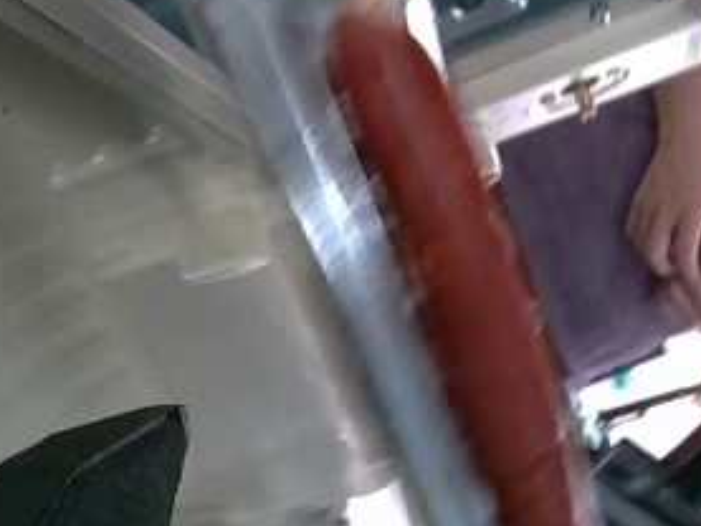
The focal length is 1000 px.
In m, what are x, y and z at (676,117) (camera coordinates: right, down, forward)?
(0.291, -0.130, 0.884)

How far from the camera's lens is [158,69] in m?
0.310

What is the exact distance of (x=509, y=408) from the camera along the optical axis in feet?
0.439

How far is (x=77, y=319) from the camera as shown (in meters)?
0.236

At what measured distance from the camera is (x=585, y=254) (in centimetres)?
90.7

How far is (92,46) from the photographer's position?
28.2 centimetres

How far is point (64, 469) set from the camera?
0.256 feet

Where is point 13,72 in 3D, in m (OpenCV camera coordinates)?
(-0.078, -0.044, 0.246)

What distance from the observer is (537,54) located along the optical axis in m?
0.398

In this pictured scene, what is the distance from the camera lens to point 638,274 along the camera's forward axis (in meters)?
0.907

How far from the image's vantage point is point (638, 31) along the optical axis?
38.3cm

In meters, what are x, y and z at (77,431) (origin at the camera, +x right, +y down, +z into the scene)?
(-0.024, 0.015, 0.090)
